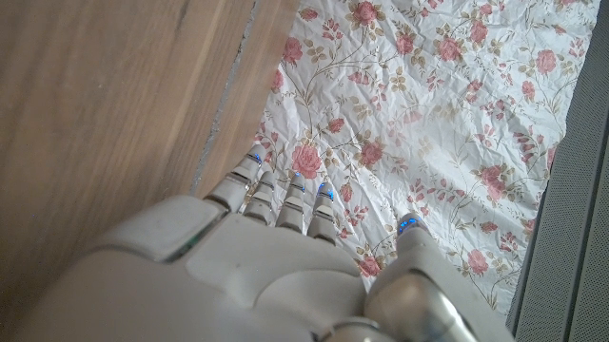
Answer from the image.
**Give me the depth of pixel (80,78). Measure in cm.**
10.1 cm or so.

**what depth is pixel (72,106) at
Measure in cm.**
It's 10.2 cm away.

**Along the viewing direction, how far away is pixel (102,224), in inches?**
I'd say 5.6 in.

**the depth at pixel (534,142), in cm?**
About 58.4 cm from the camera.

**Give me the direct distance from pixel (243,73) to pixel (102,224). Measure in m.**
Best guess: 0.244 m.

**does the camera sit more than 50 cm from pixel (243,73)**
No.

